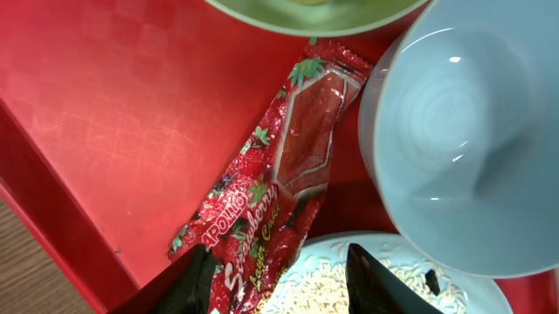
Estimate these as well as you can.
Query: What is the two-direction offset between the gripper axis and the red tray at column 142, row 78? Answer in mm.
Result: The sideways and vertical offset from the gripper's axis to the red tray at column 142, row 78 is 64 mm to the left and 47 mm up.
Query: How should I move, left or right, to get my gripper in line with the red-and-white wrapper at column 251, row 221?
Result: Looks like left.
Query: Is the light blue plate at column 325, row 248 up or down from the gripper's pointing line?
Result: In the gripper frame, the vertical direction toward the light blue plate at column 325, row 248 is down.
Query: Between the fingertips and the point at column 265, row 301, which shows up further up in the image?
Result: The fingertips are further up in the image.
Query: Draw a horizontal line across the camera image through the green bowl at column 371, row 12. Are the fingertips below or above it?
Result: The fingertips appear below the green bowl at column 371, row 12 in the camera image.
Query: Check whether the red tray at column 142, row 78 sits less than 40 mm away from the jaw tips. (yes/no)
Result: no
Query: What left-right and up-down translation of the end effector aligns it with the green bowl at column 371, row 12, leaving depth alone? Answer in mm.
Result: Move 32 mm to the right and 74 mm up.
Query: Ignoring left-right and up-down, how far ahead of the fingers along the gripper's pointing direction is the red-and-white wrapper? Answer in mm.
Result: Roughly 42 mm ahead of the tips.
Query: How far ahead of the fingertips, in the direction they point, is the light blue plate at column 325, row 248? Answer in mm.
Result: Approx. 44 mm.
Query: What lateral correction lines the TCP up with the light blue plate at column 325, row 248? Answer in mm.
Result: It's 25 mm to the right.
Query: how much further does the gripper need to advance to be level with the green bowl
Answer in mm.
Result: Still 39 mm.
